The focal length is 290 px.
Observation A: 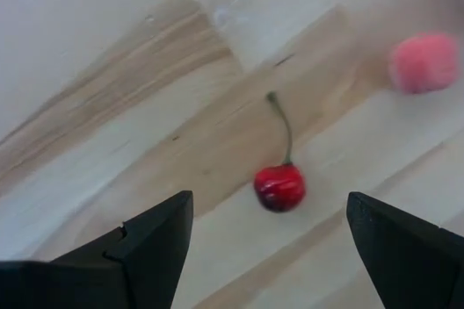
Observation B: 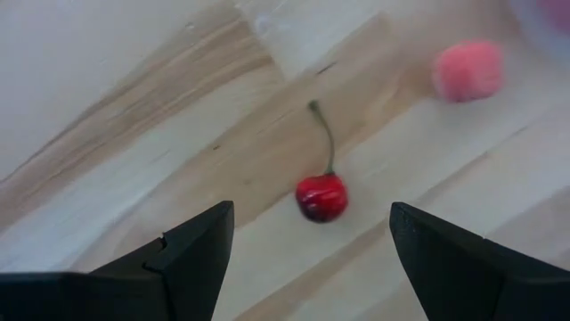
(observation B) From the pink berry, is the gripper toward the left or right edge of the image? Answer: left
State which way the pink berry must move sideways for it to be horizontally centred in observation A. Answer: left
